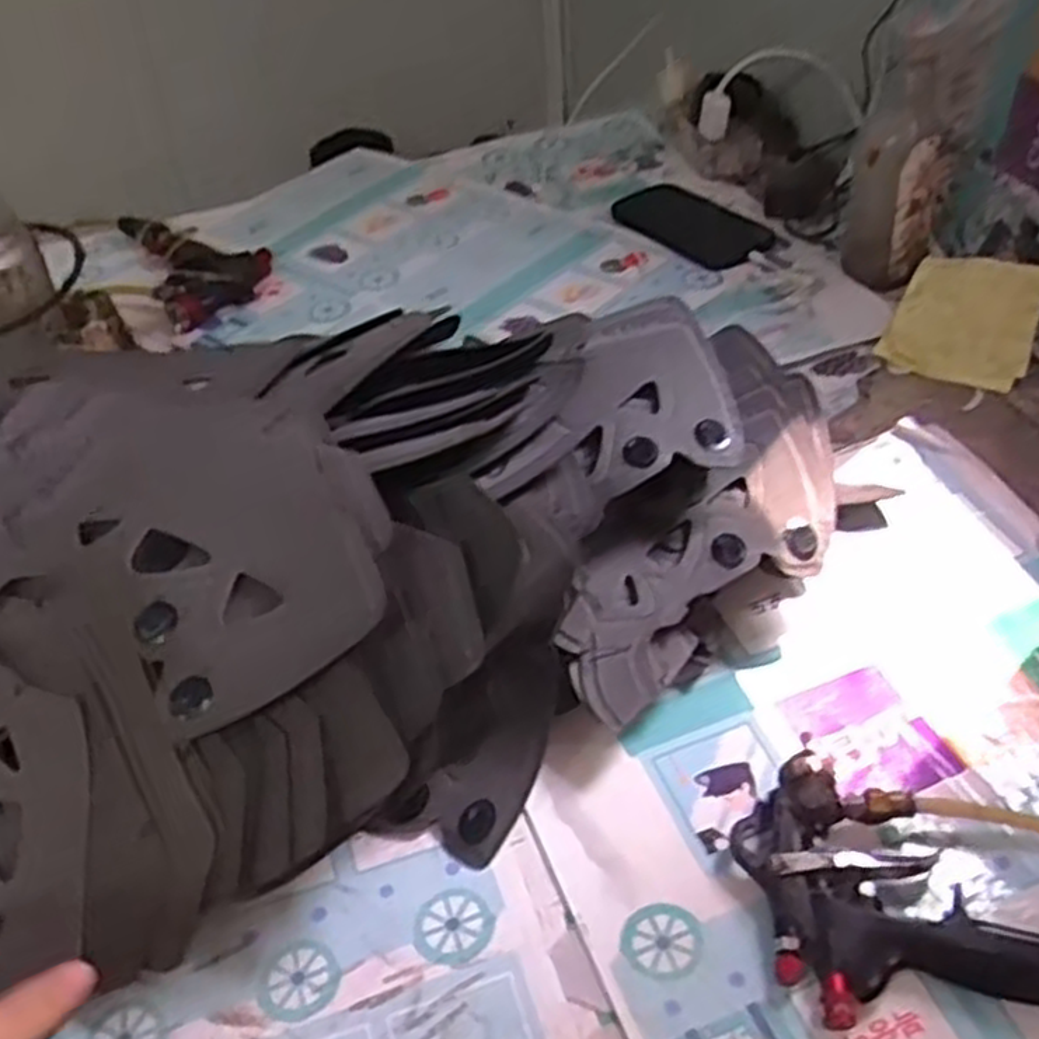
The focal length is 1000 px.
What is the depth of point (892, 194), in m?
0.823
